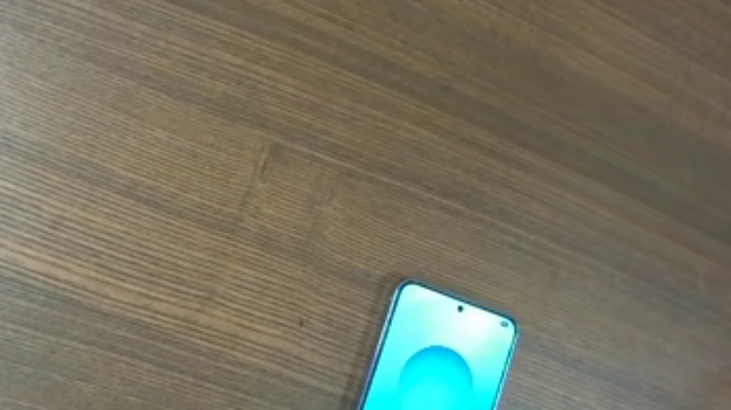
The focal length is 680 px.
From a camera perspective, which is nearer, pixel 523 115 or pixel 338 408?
pixel 338 408

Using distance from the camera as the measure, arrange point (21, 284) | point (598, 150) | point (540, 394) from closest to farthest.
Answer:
point (21, 284) → point (540, 394) → point (598, 150)

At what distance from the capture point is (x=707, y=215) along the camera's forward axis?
42.3cm

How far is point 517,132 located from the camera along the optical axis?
38.0cm

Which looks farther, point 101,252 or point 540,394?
point 540,394

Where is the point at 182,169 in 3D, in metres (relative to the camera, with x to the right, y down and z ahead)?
(-0.086, -0.017, 0.310)

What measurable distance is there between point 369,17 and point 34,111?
171mm

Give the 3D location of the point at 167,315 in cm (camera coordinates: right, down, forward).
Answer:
(-9.1, 5.1, 30.0)

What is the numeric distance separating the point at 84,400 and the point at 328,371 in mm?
115

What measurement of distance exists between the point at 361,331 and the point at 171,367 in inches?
3.72

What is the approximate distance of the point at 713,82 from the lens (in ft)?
1.422

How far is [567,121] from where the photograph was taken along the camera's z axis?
1.288ft

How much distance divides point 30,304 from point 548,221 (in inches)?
10.54

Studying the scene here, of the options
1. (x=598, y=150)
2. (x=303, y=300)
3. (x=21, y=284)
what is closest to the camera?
(x=21, y=284)

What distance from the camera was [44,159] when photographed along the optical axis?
286mm

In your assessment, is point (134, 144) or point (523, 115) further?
point (523, 115)

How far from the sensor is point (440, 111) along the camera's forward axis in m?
0.364

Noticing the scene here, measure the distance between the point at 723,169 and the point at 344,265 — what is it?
0.244 meters

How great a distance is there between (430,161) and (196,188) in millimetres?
122

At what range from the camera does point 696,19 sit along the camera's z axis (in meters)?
0.433

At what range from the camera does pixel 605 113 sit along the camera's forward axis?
40.2cm

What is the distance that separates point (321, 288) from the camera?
0.330 metres

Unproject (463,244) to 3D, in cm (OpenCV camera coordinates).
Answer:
(4.9, 2.1, 36.1)
